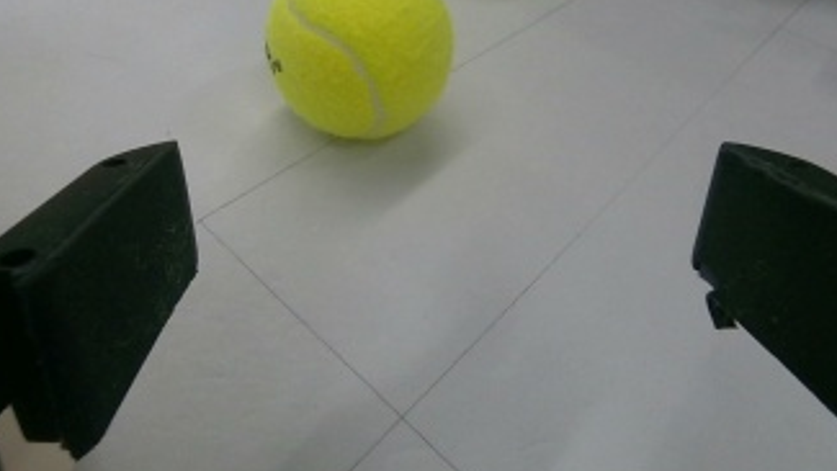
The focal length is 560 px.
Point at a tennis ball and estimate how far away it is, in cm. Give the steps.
Position in the image: (359, 29)
Edge pixels: (266, 41), (451, 41)
Size in pixels = 451 - 266 = 185 px
True size: about 6.1 cm
Distance from the camera = focal length * true size / size in pixels = 560 * 6.1 / 185 = 18.5 cm
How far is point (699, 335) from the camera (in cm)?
16.3
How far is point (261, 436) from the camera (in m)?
0.13
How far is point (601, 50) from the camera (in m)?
0.27
